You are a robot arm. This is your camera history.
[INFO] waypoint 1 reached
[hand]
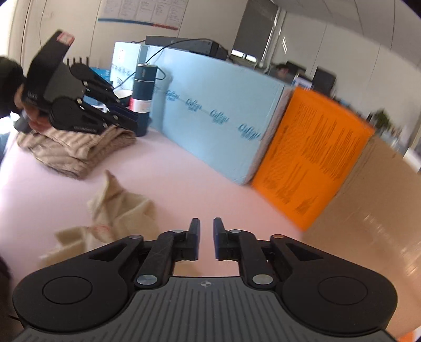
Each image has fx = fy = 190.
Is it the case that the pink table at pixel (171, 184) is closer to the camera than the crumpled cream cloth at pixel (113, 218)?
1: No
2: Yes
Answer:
1
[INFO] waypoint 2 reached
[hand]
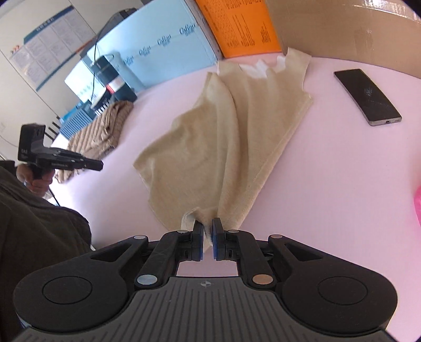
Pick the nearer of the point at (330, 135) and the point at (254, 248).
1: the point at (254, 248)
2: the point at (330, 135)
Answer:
1
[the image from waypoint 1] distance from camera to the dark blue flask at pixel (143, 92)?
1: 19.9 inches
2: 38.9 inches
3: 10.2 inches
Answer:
1
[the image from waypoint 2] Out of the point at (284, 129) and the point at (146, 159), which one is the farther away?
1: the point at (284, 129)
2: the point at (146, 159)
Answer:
2
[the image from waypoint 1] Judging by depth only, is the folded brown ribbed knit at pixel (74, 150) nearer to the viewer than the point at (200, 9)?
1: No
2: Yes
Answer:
2
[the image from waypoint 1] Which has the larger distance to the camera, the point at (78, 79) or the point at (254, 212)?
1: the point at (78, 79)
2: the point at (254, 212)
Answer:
2
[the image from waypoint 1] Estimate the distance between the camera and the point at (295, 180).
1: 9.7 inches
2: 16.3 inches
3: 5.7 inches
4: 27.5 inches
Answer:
2
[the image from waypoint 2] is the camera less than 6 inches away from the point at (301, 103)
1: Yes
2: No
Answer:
2
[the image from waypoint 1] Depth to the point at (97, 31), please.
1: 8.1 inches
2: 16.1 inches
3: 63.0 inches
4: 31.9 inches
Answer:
3
